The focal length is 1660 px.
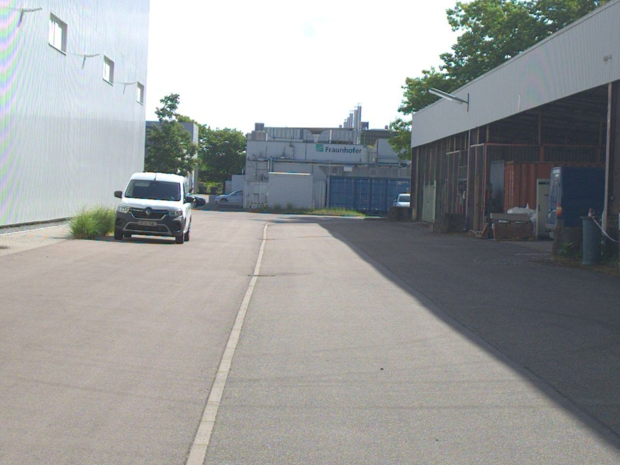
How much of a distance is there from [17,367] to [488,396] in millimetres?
3691

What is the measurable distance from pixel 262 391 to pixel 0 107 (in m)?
28.9

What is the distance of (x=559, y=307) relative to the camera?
21.8 metres

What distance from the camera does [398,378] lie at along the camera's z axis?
13424mm

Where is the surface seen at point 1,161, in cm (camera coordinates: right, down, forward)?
(-762, -174, 4086)

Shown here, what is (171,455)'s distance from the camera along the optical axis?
954 cm

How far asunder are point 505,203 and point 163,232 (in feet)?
72.3

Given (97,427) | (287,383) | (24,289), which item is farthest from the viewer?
(24,289)

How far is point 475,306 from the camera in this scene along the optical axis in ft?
72.4

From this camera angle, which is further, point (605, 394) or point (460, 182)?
point (460, 182)

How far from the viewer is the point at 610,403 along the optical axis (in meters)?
11.8

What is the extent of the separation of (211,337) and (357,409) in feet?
17.6

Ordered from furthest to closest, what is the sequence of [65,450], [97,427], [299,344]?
1. [299,344]
2. [97,427]
3. [65,450]

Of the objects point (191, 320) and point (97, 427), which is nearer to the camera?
point (97, 427)

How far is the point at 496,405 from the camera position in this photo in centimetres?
1158

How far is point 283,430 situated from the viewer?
10678 millimetres

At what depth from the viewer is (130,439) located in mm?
9988

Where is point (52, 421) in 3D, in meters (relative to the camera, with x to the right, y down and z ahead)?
(-1.63, 1.19, 10.48)

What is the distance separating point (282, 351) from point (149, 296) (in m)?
6.59

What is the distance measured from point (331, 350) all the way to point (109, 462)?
680 centimetres

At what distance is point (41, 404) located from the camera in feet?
36.2

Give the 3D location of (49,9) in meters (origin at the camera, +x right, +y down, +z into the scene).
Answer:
(-7.19, -6.09, 45.65)
